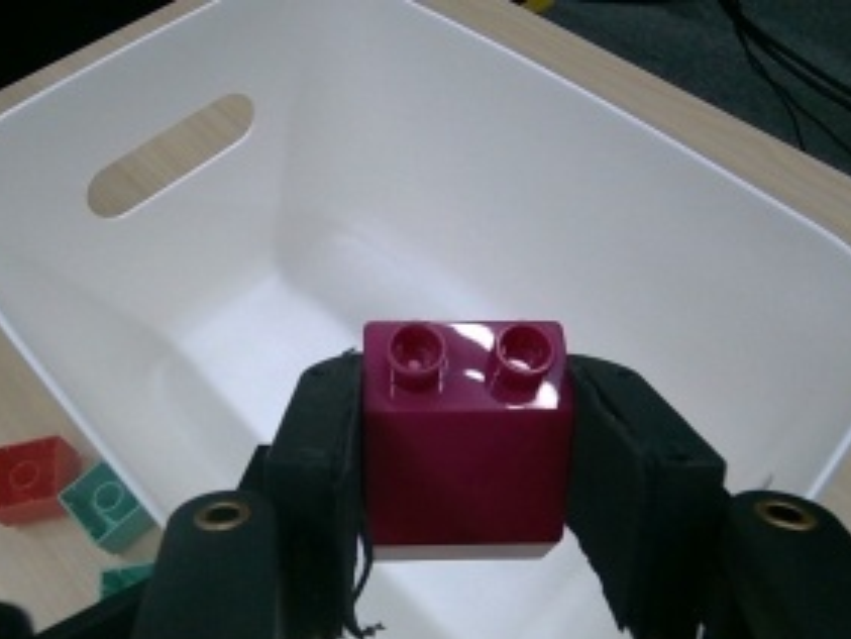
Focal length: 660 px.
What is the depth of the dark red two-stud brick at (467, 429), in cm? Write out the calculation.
Physical span ~ 3.6 cm
Opposite edges: (467, 322), (467, 555)
Span in pixels = 555 - 322 = 233 px
Depth = focal length * physical span / span in pixels = 660 * 3.6 / 233 = 10.2 cm
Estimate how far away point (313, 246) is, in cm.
36.3
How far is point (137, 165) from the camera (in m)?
0.419
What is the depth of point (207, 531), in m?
0.065
